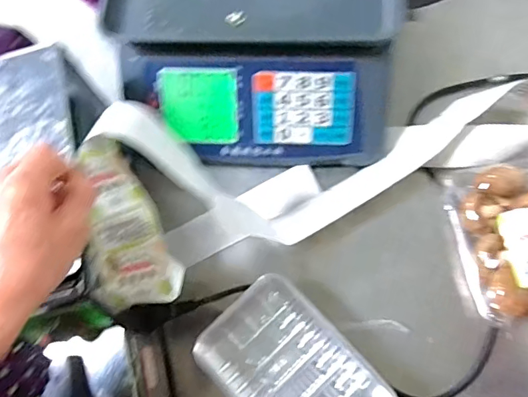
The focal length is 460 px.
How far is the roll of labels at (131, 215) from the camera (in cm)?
37.1
